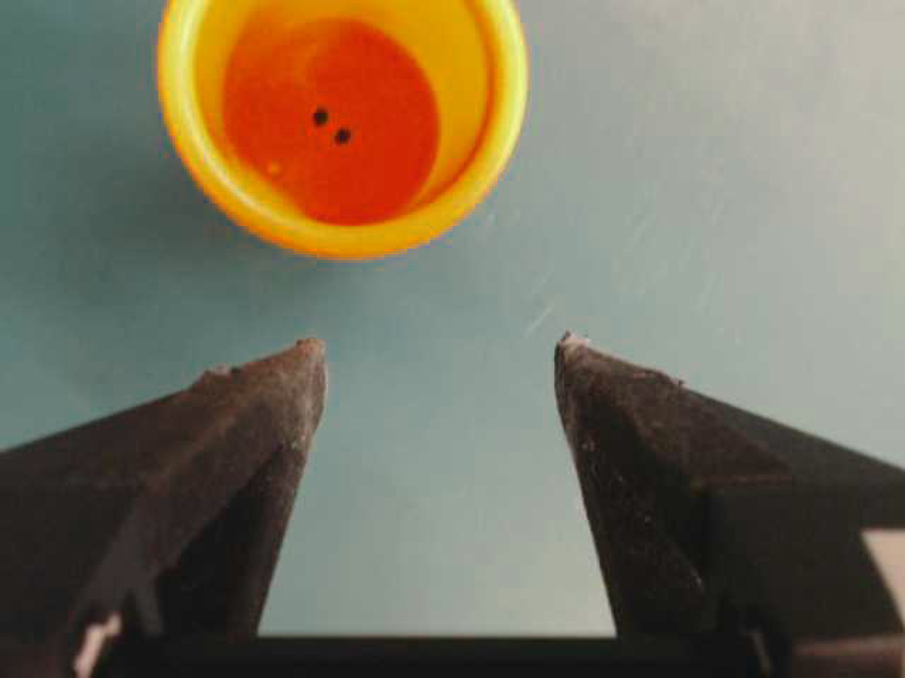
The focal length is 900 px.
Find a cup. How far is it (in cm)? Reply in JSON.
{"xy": [341, 120], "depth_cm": 22.0}
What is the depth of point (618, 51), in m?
0.23
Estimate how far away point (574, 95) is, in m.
0.23
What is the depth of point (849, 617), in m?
0.08
